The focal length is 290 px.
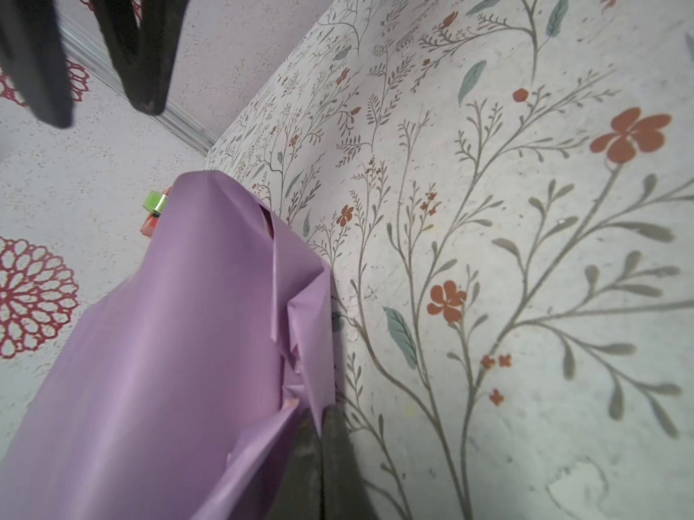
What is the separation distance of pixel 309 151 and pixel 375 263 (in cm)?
16.4

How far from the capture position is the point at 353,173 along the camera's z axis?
0.650 feet

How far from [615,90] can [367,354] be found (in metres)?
0.129

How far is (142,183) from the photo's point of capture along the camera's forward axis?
0.578 metres

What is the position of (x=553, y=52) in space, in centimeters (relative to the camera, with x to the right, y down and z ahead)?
(9.0, -8.5, 13.3)

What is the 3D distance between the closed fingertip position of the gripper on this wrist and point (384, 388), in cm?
2.8

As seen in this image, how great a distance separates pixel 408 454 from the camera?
99mm

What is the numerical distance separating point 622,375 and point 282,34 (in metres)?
0.658

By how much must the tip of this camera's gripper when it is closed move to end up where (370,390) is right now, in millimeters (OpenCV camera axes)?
(15, 0, 23)

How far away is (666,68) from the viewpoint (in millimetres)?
100

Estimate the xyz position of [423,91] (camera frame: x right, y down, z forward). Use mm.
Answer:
(47, -99, 185)

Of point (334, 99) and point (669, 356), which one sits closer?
point (669, 356)

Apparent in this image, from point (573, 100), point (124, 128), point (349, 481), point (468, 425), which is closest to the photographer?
point (349, 481)

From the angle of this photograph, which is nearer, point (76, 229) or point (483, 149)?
point (483, 149)

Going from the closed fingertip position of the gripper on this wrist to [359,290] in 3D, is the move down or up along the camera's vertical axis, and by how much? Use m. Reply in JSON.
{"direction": "up", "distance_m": 0.035}

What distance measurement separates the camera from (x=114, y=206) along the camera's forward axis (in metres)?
0.528

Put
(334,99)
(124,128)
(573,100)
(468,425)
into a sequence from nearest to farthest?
1. (468,425)
2. (573,100)
3. (334,99)
4. (124,128)

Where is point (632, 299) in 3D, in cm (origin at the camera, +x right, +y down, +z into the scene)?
(7.4, 1.0, 8.1)

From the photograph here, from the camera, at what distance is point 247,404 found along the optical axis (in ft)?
0.307

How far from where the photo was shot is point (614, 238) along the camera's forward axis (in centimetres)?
8.9

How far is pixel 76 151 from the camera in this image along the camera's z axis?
51.0cm

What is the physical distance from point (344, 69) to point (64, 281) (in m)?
0.523

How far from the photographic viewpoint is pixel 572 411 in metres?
0.079

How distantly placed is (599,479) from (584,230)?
62 millimetres

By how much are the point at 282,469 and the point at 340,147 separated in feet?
0.655

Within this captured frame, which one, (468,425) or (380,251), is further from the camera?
(380,251)

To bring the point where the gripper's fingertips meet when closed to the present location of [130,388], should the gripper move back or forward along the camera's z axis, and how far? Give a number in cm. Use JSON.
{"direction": "back", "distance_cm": 1.7}
